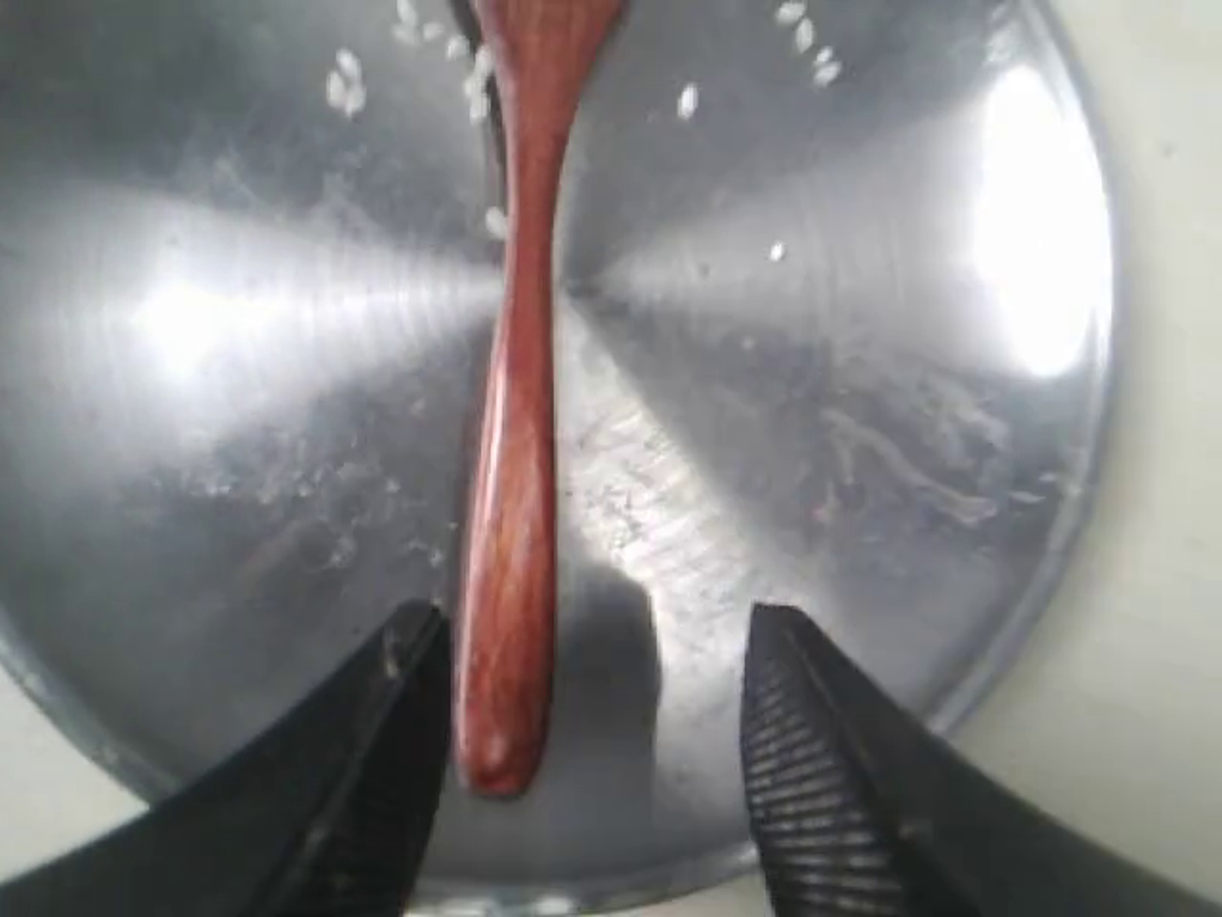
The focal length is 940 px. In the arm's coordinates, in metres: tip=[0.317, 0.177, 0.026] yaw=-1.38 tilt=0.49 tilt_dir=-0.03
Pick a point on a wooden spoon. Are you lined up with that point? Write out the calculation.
Wooden spoon: pixel (545, 42)
Going straight down, the gripper lands at: (571, 636)
Offset right in the image ≈ -0.008 m
Offset up in the image ≈ 0.100 m
Image right, in the arm's axes = (cos(yaw), sin(yaw)) = (cos(-1.38), sin(-1.38)) = (0.190, -0.982)
Image up, in the arm's axes = (-sin(yaw), cos(yaw)) = (0.982, 0.190)
Move = offset right × image right + offset up × image up = -0.008 × (0.190, -0.982) + 0.100 × (0.982, 0.190) = (0.097, 0.027) m
Goal = tip + move = (0.317, 0.177) + (0.097, 0.027) = (0.414, 0.204) m
Distance to move = √(0.097² + 0.027²) = 0.101 m
Lined up (within 0.02 m)? 0.101 ≥ 0.02, so no
